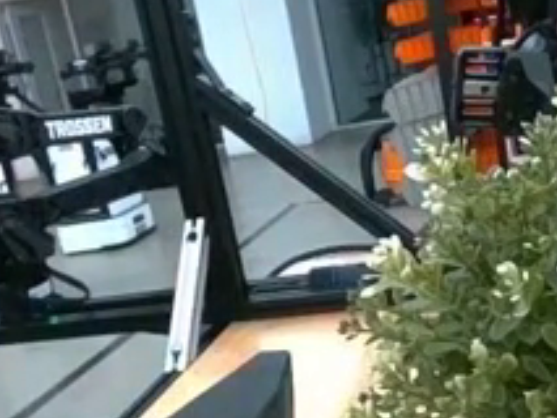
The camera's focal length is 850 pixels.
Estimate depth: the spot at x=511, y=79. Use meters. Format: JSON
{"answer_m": 0.563}

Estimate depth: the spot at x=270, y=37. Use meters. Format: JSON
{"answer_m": 5.313}

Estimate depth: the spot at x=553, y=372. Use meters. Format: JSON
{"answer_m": 0.251}

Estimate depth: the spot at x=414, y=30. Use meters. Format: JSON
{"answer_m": 2.798}

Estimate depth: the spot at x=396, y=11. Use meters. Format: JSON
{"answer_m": 2.820}

